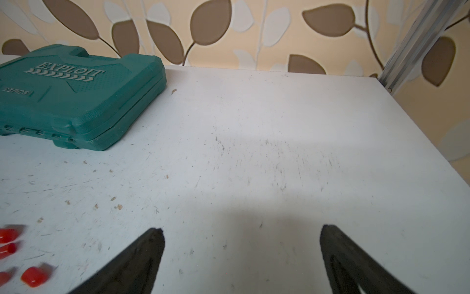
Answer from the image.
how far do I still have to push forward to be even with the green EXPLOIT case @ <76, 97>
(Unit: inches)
6.4 inches ahead.
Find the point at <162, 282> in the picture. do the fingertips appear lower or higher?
In the picture, the fingertips appear higher than the point at <162, 282>.
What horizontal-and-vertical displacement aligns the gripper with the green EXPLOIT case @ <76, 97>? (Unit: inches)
The move is 8.8 inches left and 1.6 inches up.
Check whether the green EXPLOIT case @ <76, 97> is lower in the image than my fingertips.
No.
